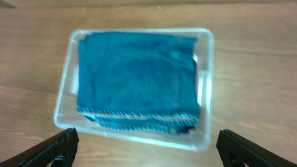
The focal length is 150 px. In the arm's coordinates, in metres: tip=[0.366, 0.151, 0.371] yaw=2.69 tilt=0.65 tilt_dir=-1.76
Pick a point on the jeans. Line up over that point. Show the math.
Jeans: at (137, 74)
Going straight down, the gripper lands at: (169, 120)
Offset right in the image ≈ -0.078 m
Offset up in the image ≈ 0.110 m
Image right, in the arm's axes = (cos(yaw), sin(yaw)) = (cos(2.69), sin(2.69)) = (-0.900, 0.436)
Image up, in the arm's axes = (-sin(yaw), cos(yaw)) = (-0.436, -0.900)
Move = offset right × image right + offset up × image up = -0.078 × (-0.900, 0.436) + 0.110 × (-0.436, -0.900) = (0.022, -0.133) m
Goal = tip + move = (0.366, 0.151) + (0.022, -0.133) = (0.388, 0.018) m
Distance to move = √(0.022² + (-0.133)²) = 0.135 m
Lined up before moving (within 0.02 m)? 0.135 ≥ 0.02, so no
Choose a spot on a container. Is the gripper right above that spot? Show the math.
Container: at (207, 83)
Going straight down, the gripper lands at: (169, 120)
Offset right in the image ≈ 0.085 m
Offset up in the image ≈ 0.080 m
Image right, in the arm's axes = (cos(yaw), sin(yaw)) = (cos(2.69), sin(2.69)) = (-0.900, 0.436)
Image up, in the arm's axes = (-sin(yaw), cos(yaw)) = (-0.436, -0.900)
Move = offset right × image right + offset up × image up = 0.085 × (-0.900, 0.436) + 0.080 × (-0.436, -0.900) = (-0.111, -0.035) m
Goal = tip + move = (0.366, 0.151) + (-0.111, -0.035) = (0.255, 0.116) m
Distance to move = √((-0.111)² + (-0.035)²) = 0.116 m
Lined up (within 0.02 m)? 0.116 ≥ 0.02, so no
